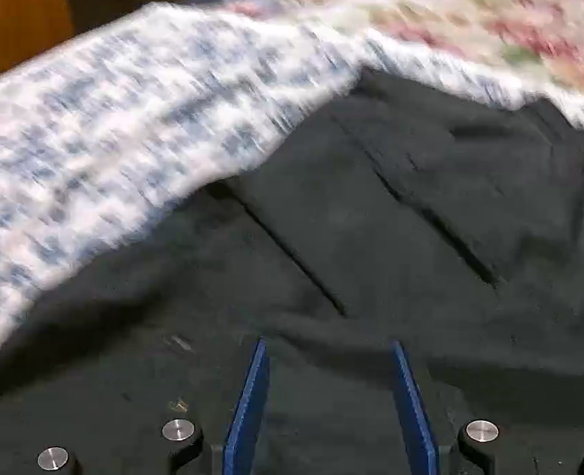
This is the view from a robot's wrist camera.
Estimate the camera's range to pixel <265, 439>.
around 8.4in
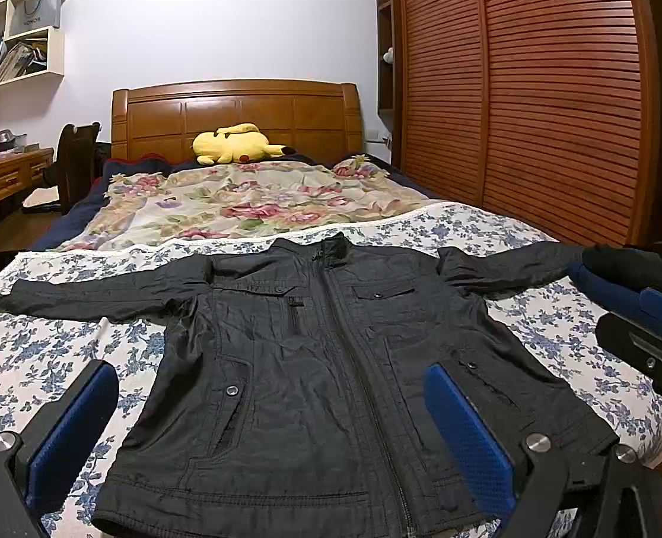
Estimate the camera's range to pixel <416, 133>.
around 65.6in
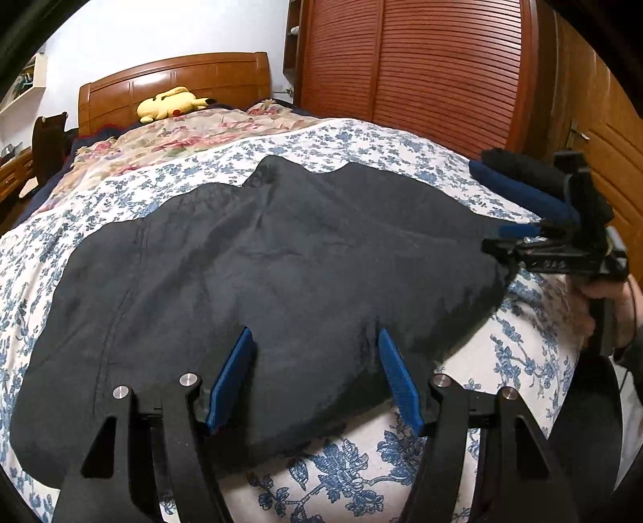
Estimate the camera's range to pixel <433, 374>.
around 3.0in
